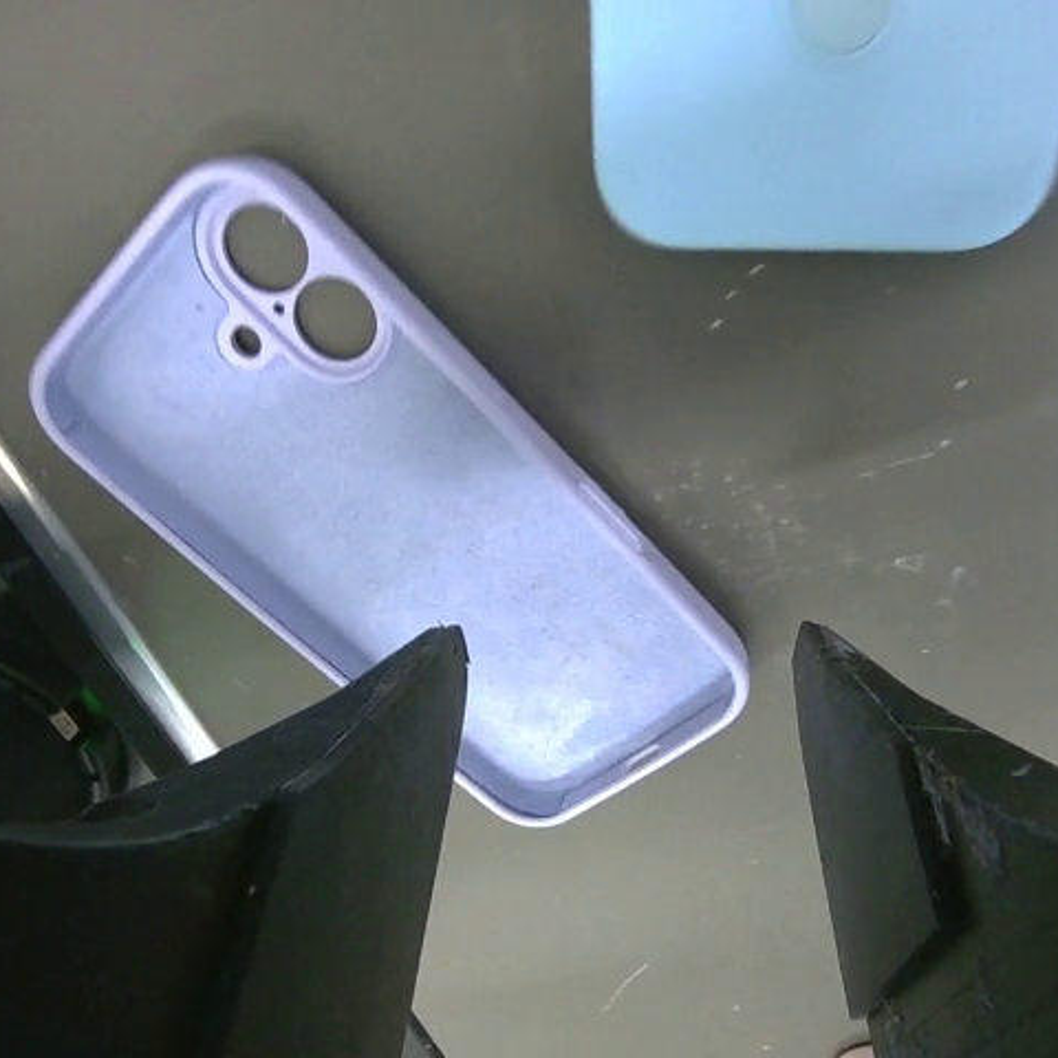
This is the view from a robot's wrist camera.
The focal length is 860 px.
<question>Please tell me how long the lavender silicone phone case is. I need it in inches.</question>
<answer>6.0</answer>
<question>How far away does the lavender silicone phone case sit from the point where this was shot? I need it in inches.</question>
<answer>7.2</answer>
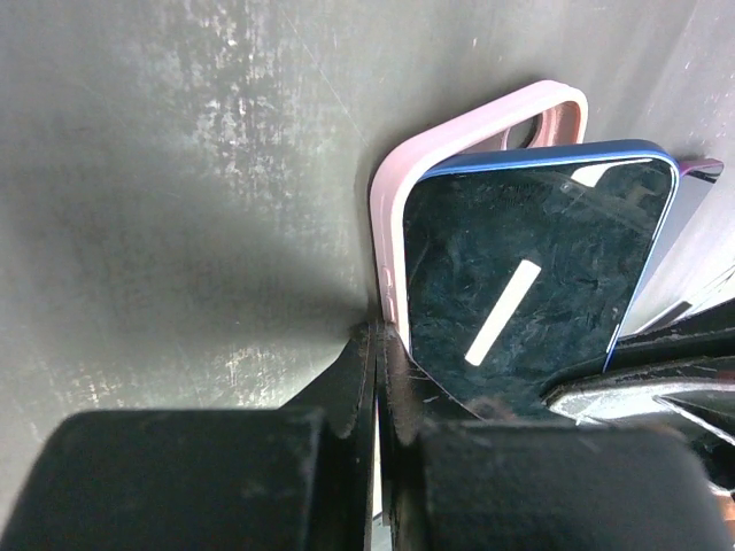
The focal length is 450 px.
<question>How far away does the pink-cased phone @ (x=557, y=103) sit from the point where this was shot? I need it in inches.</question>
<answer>5.2</answer>
